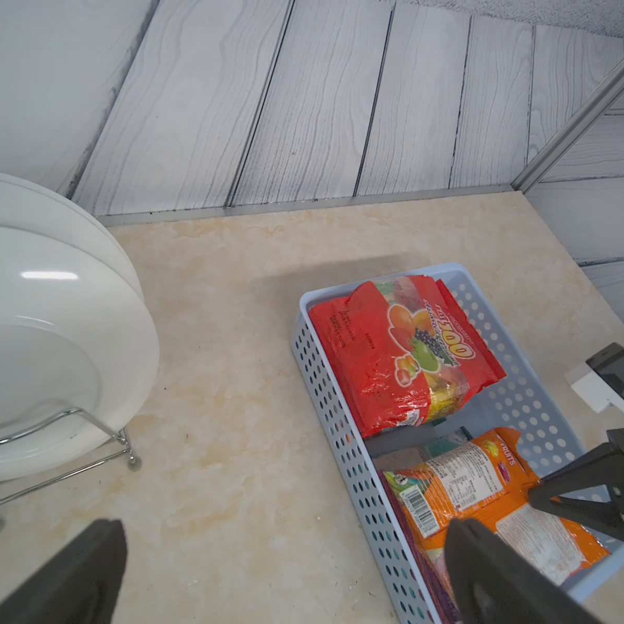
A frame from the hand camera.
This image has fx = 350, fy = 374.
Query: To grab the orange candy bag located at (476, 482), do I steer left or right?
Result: right
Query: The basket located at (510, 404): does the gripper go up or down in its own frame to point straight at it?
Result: down
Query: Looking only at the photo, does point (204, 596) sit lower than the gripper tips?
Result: yes
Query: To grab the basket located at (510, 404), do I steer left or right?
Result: right
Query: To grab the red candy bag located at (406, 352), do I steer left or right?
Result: right
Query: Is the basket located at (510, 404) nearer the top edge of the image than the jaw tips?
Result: yes
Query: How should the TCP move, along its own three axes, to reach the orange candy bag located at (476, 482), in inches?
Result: 7.1 right, 6.6 down, 6.3 forward
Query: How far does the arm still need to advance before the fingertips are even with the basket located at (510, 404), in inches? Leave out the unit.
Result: 11.2
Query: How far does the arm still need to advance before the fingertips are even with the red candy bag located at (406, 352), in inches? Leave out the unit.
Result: 8.9
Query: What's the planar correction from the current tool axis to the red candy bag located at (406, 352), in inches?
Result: 4.9 right, 3.1 down
